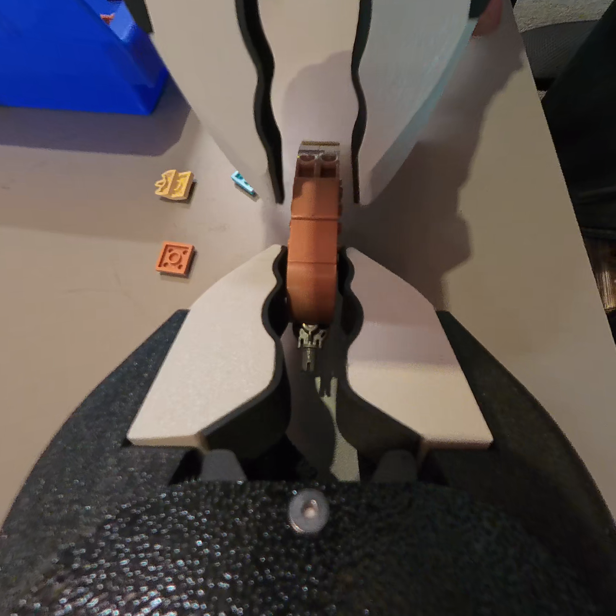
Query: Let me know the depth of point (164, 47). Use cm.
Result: Approximately 7.7 cm.
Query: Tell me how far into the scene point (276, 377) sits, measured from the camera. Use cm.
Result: 7.5 cm.
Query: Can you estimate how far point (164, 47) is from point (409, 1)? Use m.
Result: 0.057 m
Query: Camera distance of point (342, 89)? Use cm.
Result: 19.5 cm or so.
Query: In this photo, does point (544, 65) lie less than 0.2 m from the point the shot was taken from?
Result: no
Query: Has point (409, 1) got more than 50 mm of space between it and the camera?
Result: yes
